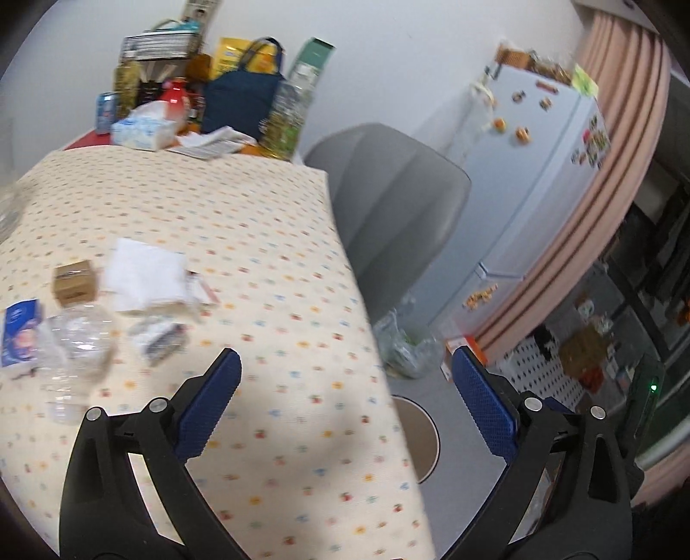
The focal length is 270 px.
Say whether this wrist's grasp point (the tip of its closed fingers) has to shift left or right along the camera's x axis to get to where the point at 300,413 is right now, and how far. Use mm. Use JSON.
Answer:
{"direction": "left", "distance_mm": 35}

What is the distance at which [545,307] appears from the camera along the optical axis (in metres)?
1.053

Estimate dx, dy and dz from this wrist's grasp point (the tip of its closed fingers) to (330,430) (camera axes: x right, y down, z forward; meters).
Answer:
(-0.011, 0.090, 0.058)

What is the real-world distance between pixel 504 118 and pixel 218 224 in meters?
1.118

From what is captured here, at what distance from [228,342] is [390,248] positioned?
0.499 meters

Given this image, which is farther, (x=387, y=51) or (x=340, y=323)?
(x=387, y=51)

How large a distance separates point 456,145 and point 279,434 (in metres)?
1.251

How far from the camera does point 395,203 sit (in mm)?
659

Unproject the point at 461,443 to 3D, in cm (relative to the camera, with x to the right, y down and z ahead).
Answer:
(55.1, 79.5, 98.0)

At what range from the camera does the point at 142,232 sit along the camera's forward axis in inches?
9.89

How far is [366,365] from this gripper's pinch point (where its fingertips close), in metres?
0.134

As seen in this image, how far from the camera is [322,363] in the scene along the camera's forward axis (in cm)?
23.4

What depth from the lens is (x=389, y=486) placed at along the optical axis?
0.163 metres

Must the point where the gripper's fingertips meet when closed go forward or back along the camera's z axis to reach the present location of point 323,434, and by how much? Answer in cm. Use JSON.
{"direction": "forward", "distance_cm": 5.3}

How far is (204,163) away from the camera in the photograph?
423mm

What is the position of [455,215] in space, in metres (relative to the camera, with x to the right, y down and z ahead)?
(0.241, -0.133, 0.536)

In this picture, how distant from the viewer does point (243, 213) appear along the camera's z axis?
35.7 centimetres

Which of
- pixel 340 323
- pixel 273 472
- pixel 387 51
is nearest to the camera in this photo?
pixel 273 472

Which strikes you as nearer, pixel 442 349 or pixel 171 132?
pixel 171 132

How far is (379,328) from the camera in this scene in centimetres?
108.7

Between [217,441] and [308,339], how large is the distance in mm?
130

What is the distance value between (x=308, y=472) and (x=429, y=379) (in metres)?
1.216

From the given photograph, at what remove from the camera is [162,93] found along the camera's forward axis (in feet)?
1.709

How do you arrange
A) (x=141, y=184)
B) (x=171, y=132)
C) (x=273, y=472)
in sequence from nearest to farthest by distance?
(x=273, y=472) < (x=141, y=184) < (x=171, y=132)

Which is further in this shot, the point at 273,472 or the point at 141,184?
the point at 141,184

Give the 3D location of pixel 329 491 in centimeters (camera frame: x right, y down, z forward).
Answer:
(-1.2, 15.9, 14.8)

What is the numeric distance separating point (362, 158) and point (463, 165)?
1.921 ft
